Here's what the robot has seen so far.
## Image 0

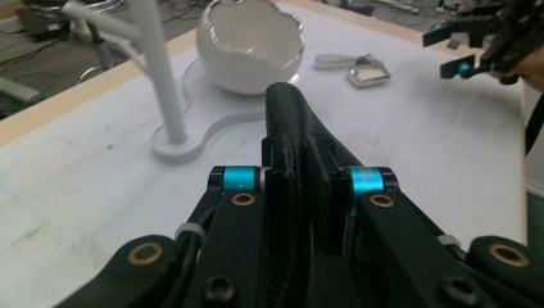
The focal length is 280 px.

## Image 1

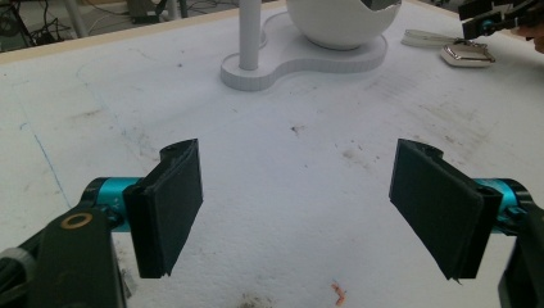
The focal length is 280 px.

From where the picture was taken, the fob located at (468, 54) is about 377 mm away.
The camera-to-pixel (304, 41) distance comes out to 350 mm.
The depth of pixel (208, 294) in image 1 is 147 mm.
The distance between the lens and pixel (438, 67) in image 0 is 487 mm.
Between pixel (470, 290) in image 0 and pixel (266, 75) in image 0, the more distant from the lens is pixel (266, 75) in image 0.
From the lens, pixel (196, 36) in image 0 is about 327 mm away.
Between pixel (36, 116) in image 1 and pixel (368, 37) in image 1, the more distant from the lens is pixel (368, 37) in image 1.
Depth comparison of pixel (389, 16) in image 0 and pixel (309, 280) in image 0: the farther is pixel (389, 16) in image 0.
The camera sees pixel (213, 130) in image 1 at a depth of 239 mm.
